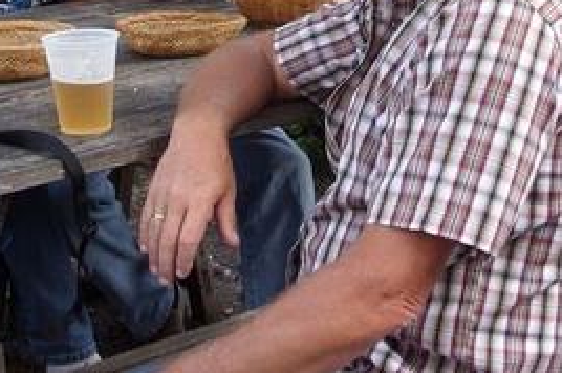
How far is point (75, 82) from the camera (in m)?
2.350
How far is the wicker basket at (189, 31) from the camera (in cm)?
293.0
